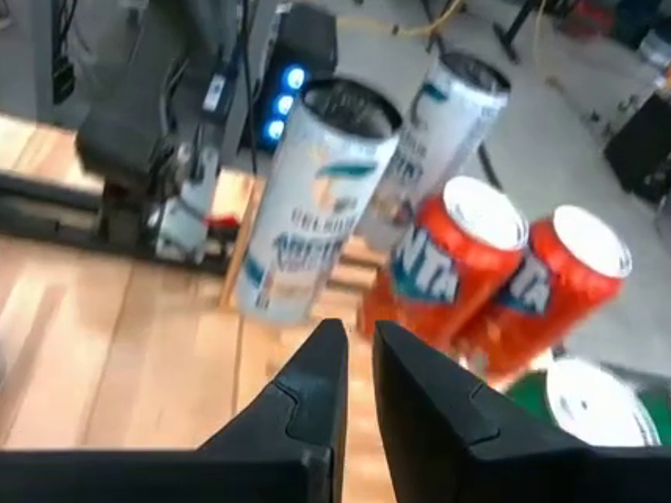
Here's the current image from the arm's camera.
depth to the surface at [182, 254]	539 mm.
range delta the surface at [638, 293] minus the surface at [217, 353]	1936 mm.
range to the surface at [511, 293]	325 mm.
Euclidean distance the surface at [511, 293] to the surface at [217, 353]	297 mm.
the surface at [149, 68] camera depth	429 mm.
